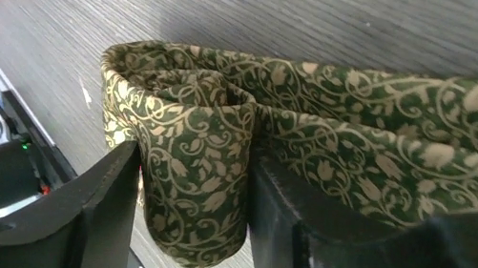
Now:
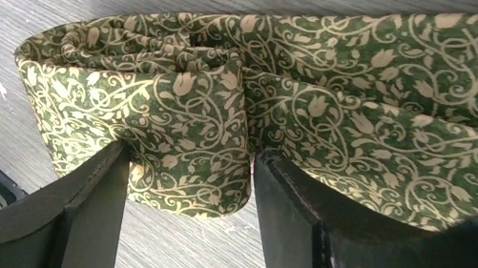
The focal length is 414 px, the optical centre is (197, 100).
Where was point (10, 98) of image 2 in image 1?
[93, 107]
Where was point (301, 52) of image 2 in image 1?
moved
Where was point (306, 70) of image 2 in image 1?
moved
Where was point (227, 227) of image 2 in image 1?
out of view
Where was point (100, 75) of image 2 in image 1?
moved
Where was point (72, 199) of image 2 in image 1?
on the gripper
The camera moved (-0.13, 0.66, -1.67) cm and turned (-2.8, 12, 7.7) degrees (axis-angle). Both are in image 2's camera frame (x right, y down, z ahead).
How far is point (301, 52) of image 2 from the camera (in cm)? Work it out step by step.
Match in image 1: it moved, so can't triangulate
Depth by eye ≈ 12.9 cm
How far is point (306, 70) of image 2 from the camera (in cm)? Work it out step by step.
Match in image 1: it moved, so can't triangulate
Depth by eye ≈ 13.0 cm
